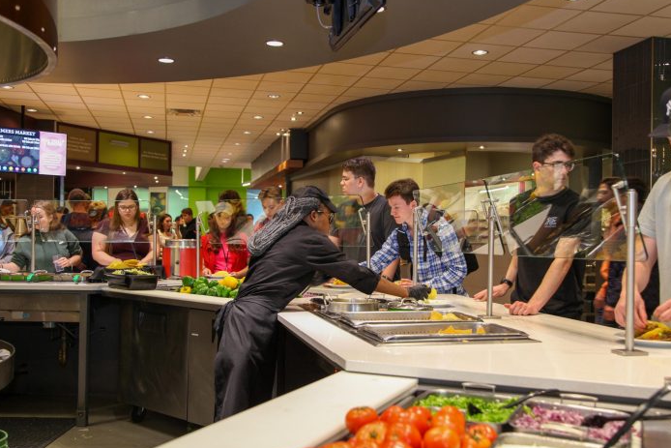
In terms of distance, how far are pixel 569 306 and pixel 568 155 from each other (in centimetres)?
105

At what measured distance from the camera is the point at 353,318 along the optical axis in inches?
113

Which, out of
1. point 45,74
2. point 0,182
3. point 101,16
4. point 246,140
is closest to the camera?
point 45,74

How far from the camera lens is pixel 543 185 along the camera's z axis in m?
2.62

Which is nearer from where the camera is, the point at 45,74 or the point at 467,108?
the point at 45,74

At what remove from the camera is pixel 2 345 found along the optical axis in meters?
2.88

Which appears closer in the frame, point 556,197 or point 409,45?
point 556,197

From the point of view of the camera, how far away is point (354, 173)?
187 inches

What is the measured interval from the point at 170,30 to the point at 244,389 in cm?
382

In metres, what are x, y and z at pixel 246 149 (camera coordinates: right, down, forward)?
(-2.06, -1.72, 15.38)

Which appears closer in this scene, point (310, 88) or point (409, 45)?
point (409, 45)

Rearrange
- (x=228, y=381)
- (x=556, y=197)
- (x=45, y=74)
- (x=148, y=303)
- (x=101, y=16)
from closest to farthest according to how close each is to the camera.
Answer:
(x=45, y=74) → (x=556, y=197) → (x=228, y=381) → (x=148, y=303) → (x=101, y=16)

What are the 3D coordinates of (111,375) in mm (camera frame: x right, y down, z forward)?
(-1796, 1218, 5338)

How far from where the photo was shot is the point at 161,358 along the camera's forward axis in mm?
4539

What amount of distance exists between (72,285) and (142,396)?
937mm

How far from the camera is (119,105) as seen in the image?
10.1 m

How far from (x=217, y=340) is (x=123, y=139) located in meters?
9.71

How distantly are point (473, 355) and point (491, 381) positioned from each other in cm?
31

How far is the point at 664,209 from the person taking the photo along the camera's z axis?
2612mm

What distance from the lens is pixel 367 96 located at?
9.23m

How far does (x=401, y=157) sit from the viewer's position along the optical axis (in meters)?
10.2

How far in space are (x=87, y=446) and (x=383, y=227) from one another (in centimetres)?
249

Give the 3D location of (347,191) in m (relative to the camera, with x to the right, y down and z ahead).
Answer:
(0.09, -0.24, 4.81)
